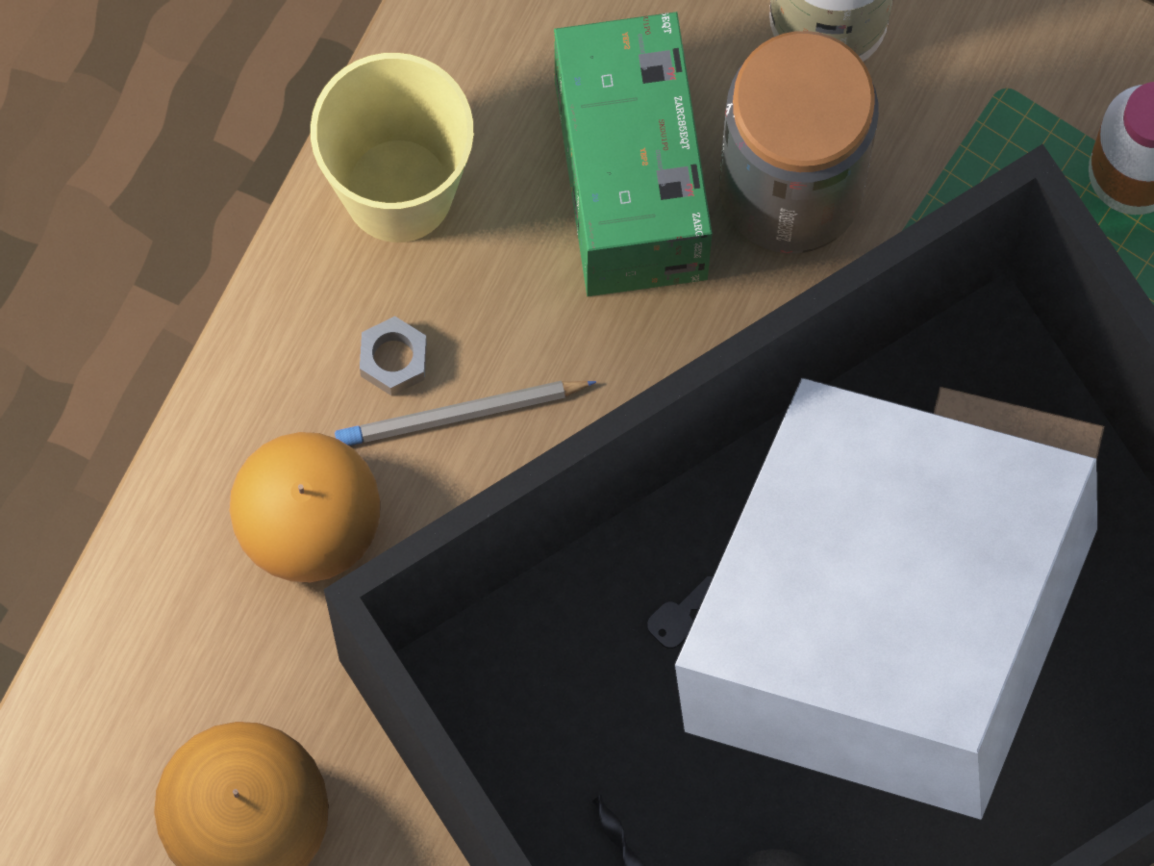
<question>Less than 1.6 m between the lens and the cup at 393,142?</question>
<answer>No</answer>
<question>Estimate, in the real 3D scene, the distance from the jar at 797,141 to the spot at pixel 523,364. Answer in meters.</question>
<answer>Around 0.21 m, point to point.</answer>
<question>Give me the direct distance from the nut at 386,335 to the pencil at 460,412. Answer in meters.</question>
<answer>About 0.05 m.</answer>
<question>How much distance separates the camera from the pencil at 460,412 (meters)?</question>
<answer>2.61 m from the camera.</answer>
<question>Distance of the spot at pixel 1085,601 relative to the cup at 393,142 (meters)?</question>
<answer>The distance is about 0.42 m.</answer>
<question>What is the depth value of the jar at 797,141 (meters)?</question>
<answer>I'd say 2.49 m.</answer>
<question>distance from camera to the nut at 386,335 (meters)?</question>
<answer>About 2.61 m from the camera.</answer>
